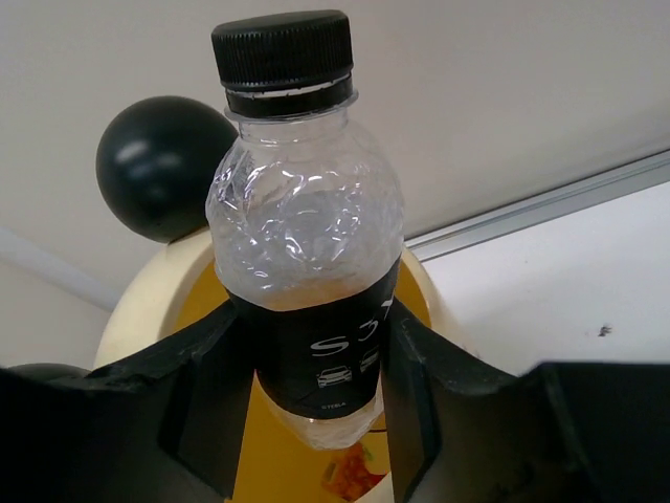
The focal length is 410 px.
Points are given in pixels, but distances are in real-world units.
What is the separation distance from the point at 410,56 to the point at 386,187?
0.321 meters

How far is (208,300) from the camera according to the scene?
191 millimetres

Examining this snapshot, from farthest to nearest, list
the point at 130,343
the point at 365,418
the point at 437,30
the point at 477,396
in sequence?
the point at 437,30, the point at 130,343, the point at 365,418, the point at 477,396

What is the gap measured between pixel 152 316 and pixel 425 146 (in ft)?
1.198

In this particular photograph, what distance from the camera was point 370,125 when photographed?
432 millimetres

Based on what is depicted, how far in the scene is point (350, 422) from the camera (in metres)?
0.138

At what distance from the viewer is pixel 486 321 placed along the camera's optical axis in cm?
46.0

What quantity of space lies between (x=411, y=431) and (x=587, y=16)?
16.23 inches

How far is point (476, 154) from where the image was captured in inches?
18.49

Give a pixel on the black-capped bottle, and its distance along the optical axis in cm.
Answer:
(304, 210), 9.6 cm

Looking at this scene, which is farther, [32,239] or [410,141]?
[32,239]

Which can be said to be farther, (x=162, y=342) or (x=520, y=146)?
(x=520, y=146)

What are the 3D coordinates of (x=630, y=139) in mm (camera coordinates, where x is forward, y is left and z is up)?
(459, -334, 130)

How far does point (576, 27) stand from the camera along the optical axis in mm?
356

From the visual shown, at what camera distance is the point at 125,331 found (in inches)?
6.96

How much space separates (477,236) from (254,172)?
47.5 cm

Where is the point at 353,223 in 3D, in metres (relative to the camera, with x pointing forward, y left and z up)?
(0.099, -0.004, 0.008)

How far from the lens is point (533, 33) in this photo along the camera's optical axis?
359 millimetres
